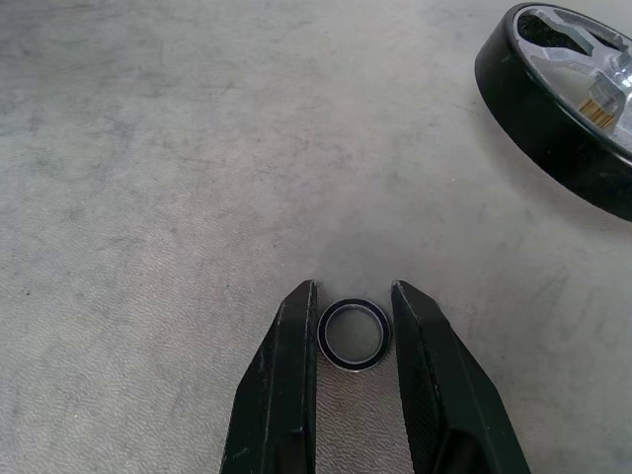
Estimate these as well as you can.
[request] From the camera, how far is point x=596, y=377 (mm)?
[reply] 101 millimeters
[request] Give me the depth of point x=124, y=163. Give it in mm.
[reply] 121 millimeters
[request] Which of the two, point x=255, y=152 or point x=19, y=369, is further from the camera?
[reply] point x=255, y=152
[request] In this picture, how far from the camera is point x=330, y=326 (mm)?
[reply] 102 millimeters
[request] Estimate the camera's range to point x=358, y=174. Give it in mm.
[reply] 128 millimeters
[request] Estimate the real-world distance between point x=358, y=174 and point x=601, y=280. Give it in mm.
[reply] 80 millimeters
[request] What depth would a depth sensor at the camera report for point x=601, y=280 (mm)?
[reply] 116 millimeters
